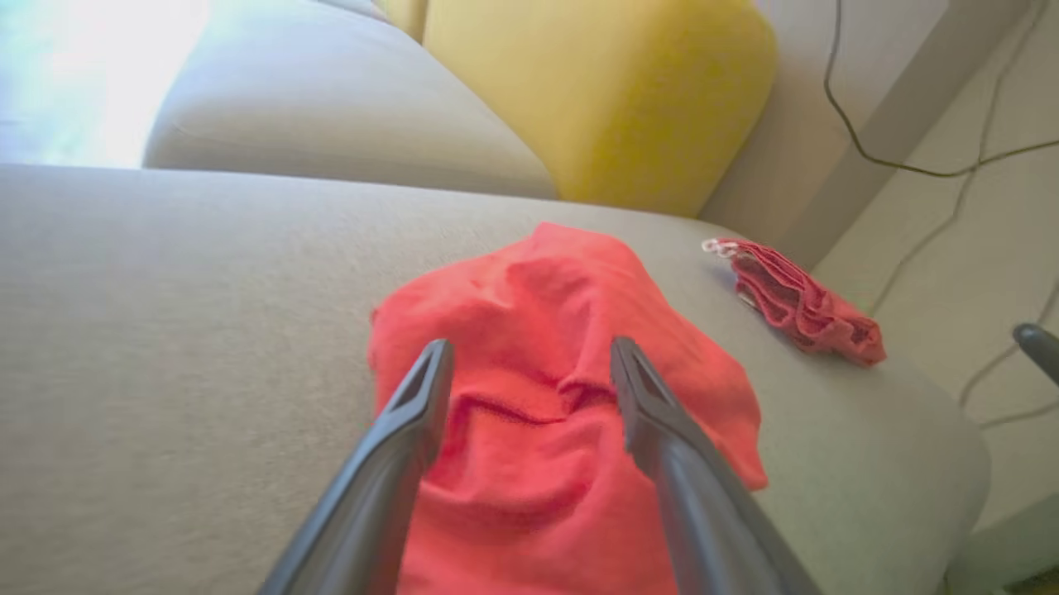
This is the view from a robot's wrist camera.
Prompt: Ignore everything else; how wide is the red cloth near (825,325), in millimetres? Format: JSON
Response: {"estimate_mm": 54}

Prompt: The length of the red cloth near (825,325) is what, in millimetres? Format: JSON
Response: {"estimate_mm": 194}

